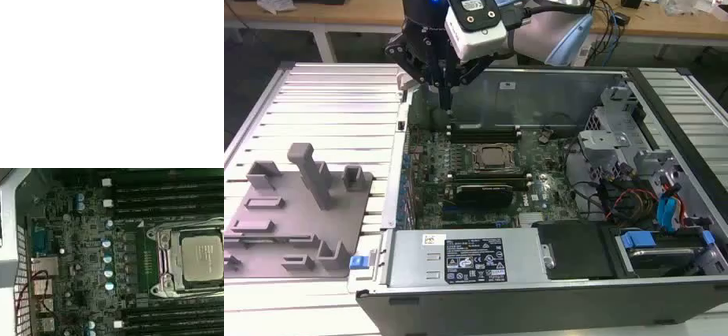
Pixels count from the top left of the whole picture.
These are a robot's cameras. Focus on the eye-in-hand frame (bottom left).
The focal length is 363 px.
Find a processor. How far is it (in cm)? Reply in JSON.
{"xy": [202, 255], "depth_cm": 35.3}
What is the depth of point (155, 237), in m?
0.357
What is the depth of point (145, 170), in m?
0.362
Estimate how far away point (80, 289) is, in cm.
35.6
